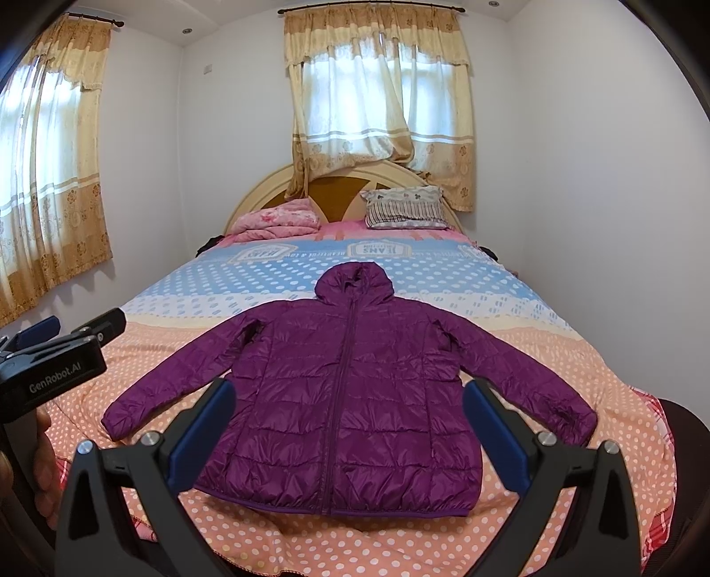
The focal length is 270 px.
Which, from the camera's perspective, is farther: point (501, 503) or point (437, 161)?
point (437, 161)

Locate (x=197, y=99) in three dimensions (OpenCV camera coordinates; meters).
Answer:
(-1.345, -1.833, 1.650)

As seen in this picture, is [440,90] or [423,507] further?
[440,90]

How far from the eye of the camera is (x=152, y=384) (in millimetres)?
422

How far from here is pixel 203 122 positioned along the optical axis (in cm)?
175.4

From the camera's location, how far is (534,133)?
55.07 inches

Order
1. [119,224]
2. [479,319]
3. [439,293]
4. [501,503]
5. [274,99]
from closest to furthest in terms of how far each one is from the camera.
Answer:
[501,503], [479,319], [439,293], [119,224], [274,99]

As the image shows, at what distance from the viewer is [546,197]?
4.765 ft

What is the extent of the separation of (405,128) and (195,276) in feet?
5.438

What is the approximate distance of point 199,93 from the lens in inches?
63.97

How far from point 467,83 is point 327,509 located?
2.427 meters

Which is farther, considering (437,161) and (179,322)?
(437,161)

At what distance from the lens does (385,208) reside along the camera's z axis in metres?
1.744

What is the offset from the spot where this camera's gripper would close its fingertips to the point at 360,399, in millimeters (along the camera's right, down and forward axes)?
(20, 110, 264)

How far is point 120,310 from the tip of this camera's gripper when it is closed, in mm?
159

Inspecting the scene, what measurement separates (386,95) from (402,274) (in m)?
1.516

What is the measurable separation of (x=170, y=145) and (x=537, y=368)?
2.825 metres

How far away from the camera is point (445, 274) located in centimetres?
94.2

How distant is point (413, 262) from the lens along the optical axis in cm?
106.9

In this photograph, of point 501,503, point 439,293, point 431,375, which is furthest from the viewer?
point 439,293

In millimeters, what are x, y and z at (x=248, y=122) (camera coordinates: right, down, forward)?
(-805, -1467, 1755)

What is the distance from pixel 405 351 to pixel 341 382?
0.146 m

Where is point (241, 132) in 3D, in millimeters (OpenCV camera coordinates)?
(-867, -1404, 1794)

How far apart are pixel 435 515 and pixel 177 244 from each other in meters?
2.657

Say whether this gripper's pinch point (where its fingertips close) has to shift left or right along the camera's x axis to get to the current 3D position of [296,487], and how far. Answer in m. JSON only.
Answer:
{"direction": "left", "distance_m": 0.063}

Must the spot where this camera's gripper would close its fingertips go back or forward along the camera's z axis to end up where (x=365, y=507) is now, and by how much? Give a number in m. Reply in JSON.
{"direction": "forward", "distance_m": 0.123}

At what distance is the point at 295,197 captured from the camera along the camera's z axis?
194.9cm
